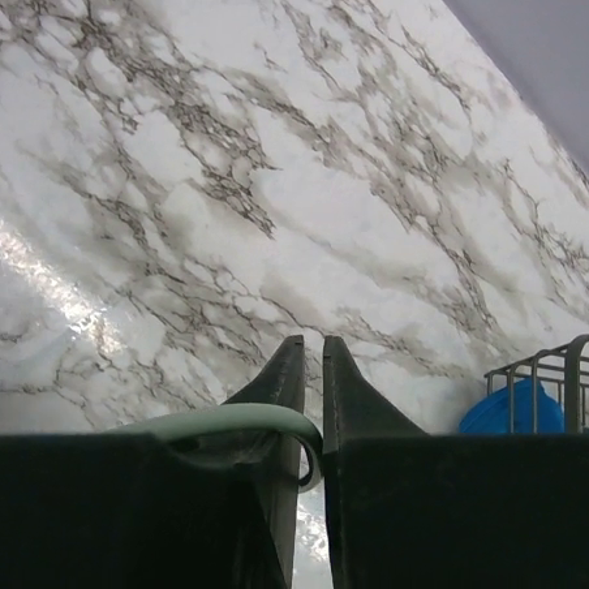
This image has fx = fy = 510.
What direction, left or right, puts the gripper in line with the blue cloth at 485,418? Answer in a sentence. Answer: To reach the blue cloth at 485,418, the hand has to go right.
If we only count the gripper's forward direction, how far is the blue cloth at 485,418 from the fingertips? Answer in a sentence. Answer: The along-axis distance from the fingertips to the blue cloth at 485,418 works out to 7.8 centimeters.
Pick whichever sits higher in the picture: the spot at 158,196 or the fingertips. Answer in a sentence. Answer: The spot at 158,196 is higher in the picture.
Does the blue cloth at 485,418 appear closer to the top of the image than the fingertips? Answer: No.
